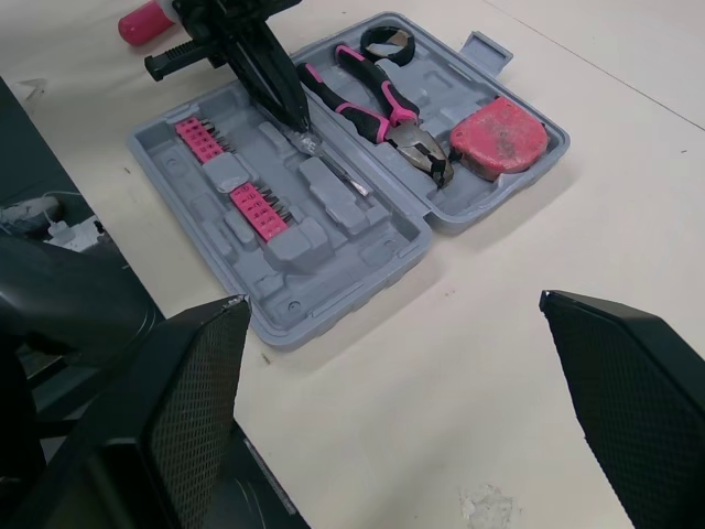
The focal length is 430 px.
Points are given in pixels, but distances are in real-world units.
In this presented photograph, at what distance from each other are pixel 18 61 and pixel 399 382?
417 mm

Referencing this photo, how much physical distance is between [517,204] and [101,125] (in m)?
0.313

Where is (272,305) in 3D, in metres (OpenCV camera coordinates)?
(-0.045, 0.023, 0.244)

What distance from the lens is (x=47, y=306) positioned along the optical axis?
0.344 metres

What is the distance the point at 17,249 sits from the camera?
0.341 metres

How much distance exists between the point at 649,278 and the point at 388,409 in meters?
0.185

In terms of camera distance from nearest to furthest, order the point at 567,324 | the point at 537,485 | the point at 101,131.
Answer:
the point at 567,324
the point at 537,485
the point at 101,131

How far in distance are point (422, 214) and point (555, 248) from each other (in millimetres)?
90

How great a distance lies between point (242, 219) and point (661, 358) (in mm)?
239

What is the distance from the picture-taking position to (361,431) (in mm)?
220

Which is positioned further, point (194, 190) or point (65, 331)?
point (65, 331)

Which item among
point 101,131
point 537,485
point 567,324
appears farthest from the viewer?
point 101,131

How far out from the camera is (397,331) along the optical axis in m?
0.246

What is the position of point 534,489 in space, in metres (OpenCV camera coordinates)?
(0.089, 0.110, 0.209)

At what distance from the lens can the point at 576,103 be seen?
1.150 ft

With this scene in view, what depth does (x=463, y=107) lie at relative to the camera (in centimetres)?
31.6

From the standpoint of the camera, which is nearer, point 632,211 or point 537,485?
point 537,485

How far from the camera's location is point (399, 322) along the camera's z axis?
249 mm

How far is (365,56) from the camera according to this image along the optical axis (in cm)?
35.8

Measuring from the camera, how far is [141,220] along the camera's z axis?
281 mm

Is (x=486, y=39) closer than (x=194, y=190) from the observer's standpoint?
No

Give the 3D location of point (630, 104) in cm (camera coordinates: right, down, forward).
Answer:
(23.0, -13.3, 35.2)

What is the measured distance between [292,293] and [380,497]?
0.115 m
